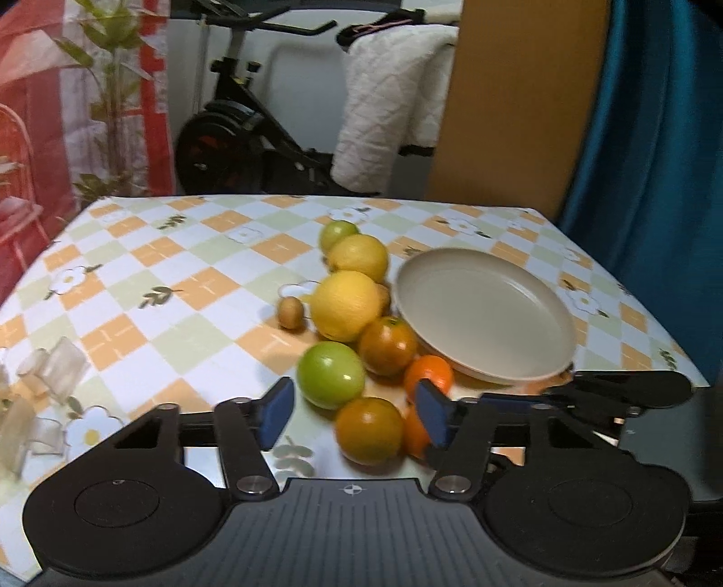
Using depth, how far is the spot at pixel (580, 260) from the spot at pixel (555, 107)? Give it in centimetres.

33.7 cm

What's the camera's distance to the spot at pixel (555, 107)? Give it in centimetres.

51.3 cm

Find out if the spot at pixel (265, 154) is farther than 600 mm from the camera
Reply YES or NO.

YES

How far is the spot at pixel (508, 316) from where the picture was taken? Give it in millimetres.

327 mm

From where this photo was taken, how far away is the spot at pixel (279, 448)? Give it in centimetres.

20.1 cm

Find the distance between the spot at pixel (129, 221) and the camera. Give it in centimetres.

41.1 cm

